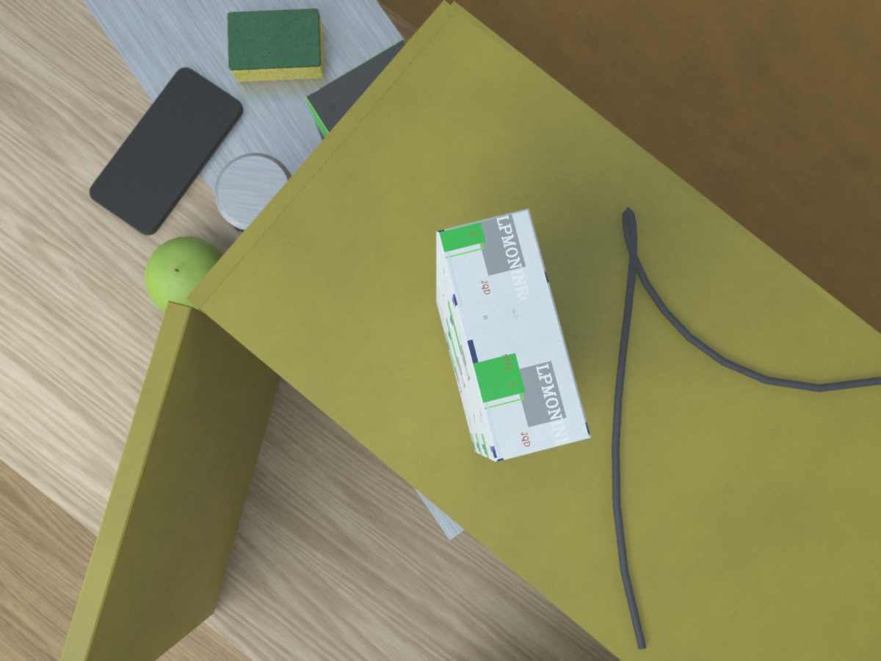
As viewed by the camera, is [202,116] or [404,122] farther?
[202,116]

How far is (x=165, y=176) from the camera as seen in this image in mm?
834

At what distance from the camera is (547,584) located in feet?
1.586

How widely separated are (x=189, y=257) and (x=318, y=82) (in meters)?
0.223

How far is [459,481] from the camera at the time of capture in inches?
19.29

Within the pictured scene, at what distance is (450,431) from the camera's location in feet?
1.618

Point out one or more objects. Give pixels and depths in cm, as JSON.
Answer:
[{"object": "sponge", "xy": [275, 45], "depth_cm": 82.3}]

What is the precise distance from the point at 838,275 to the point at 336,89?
41.75 inches

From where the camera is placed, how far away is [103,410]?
0.817 m

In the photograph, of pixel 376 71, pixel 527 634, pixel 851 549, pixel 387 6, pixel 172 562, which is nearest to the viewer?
pixel 851 549

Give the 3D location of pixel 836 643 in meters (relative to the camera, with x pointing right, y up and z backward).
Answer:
(0.218, -0.172, -0.481)

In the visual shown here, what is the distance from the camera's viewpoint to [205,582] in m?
0.723

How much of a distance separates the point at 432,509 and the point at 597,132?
0.418m

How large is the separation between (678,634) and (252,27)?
64.7 centimetres

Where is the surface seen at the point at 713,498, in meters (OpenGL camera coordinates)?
(0.153, -0.094, -0.489)

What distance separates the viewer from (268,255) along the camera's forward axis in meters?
0.504

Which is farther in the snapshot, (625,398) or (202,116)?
(202,116)

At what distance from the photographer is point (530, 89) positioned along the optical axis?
0.517 m
